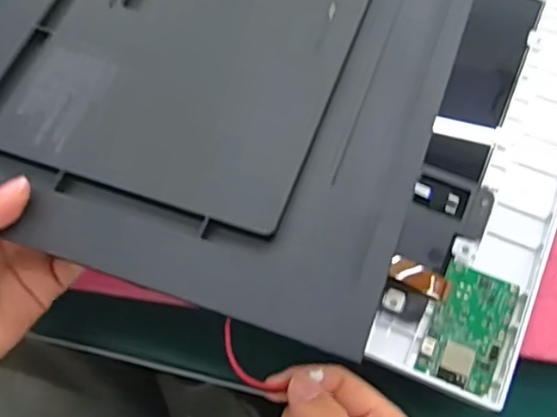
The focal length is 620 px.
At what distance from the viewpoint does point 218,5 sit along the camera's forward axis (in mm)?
357

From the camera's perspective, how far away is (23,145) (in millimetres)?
312

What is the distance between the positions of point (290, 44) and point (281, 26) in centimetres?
1.5

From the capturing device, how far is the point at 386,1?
1.149ft

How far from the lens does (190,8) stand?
354 mm

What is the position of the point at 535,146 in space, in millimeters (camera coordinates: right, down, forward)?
(155, -38, 365)

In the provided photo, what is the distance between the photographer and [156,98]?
0.331 meters

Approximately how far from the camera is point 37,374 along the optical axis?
505 mm

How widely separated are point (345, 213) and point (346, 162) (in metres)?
0.029

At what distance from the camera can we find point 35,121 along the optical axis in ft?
1.037

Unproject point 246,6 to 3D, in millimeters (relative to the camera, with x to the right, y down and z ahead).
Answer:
(-17, -116, 355)

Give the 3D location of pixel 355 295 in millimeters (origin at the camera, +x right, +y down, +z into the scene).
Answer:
(35, 38, 273)

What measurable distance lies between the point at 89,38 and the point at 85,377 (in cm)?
29.9

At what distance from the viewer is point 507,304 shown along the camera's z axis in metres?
0.332

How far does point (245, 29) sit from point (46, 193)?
5.41 inches

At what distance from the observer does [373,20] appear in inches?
13.63
